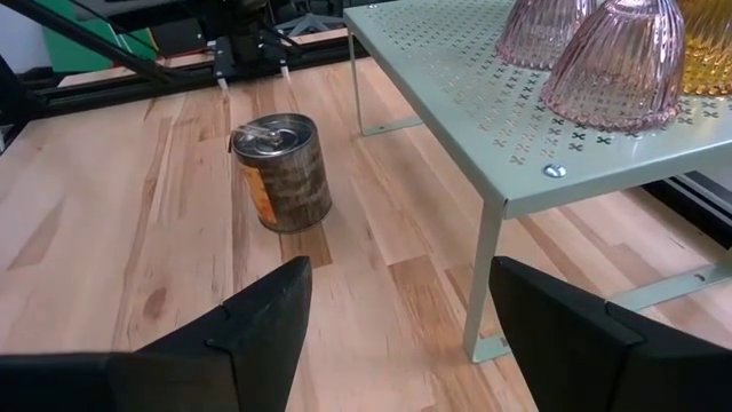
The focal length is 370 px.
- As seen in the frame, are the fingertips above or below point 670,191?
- Below
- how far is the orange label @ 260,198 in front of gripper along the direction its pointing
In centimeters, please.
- 22.1 centimeters
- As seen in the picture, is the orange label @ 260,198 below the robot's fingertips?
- No
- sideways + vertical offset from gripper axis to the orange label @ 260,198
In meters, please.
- Left: 0.114 meters, down: 0.055 meters
